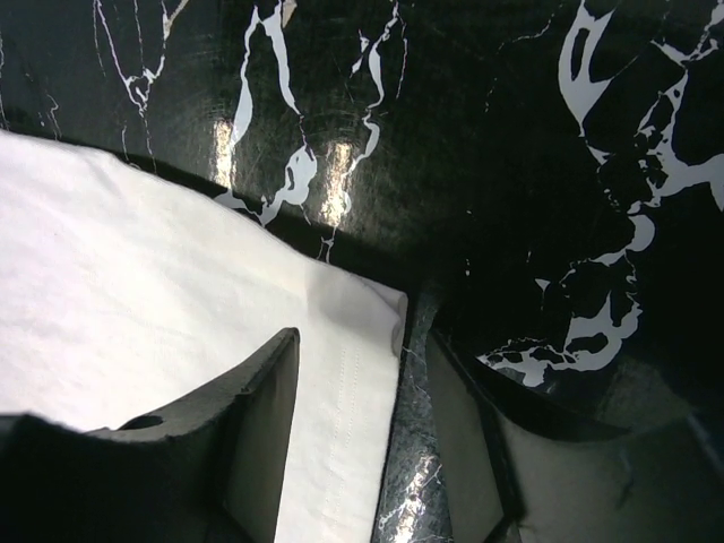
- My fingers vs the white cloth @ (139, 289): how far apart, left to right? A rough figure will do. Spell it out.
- left ten centimetres
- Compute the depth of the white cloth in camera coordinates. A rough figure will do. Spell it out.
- twenty centimetres
